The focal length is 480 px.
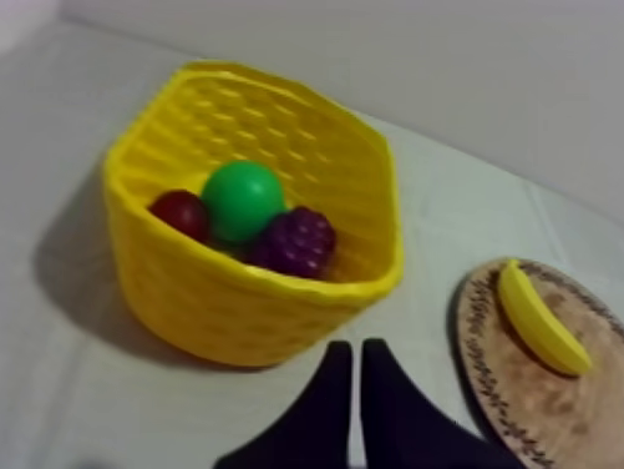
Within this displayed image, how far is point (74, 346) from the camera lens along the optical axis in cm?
26.9

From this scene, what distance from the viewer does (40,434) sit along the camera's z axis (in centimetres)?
22.0

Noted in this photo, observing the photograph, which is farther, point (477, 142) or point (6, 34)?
point (477, 142)

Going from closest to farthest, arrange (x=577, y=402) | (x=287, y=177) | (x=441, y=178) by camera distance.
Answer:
(x=577, y=402) → (x=287, y=177) → (x=441, y=178)

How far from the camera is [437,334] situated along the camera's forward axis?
0.375 metres

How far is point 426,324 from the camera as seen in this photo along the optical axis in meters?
0.382

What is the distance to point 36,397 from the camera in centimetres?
23.5

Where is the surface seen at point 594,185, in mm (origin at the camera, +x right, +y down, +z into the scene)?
(457, -81, 683)

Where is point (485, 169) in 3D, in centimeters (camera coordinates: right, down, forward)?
(24.0, -9.2, 63.9)

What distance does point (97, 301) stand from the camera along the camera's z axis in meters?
0.300

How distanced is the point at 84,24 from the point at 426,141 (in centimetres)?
52.3

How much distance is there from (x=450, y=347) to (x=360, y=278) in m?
0.116

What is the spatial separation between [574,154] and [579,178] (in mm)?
50

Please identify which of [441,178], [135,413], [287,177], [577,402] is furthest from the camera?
[441,178]

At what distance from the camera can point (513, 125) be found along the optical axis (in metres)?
0.638

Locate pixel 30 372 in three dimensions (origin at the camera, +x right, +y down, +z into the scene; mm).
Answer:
(-170, 81, 245)

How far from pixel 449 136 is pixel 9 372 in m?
0.607

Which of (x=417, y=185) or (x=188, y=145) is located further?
(x=417, y=185)

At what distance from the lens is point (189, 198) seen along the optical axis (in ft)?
1.112

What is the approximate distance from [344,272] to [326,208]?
3.69 inches

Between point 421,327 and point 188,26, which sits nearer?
point 421,327

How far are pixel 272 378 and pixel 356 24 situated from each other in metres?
0.460

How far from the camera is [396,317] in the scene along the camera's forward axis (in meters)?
0.380
